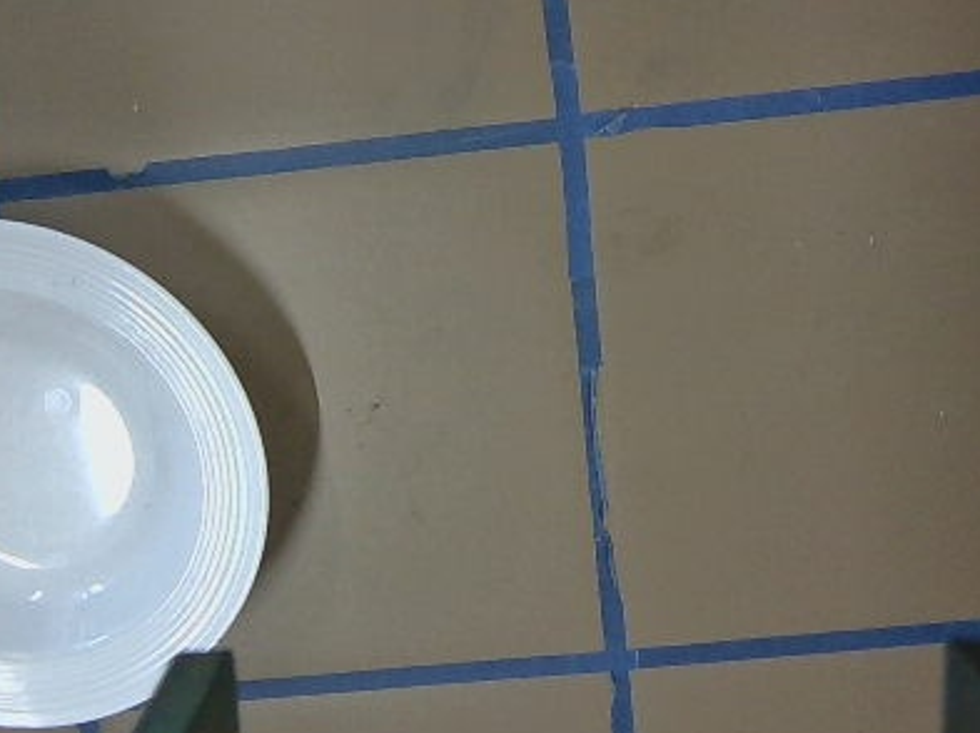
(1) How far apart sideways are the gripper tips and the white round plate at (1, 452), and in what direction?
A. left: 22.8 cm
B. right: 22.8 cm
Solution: A
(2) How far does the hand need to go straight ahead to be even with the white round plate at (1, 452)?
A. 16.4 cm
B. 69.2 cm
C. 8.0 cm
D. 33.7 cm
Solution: D
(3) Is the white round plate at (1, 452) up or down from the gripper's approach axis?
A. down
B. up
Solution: A
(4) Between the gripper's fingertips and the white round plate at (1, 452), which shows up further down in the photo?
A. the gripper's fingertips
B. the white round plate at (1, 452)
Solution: A
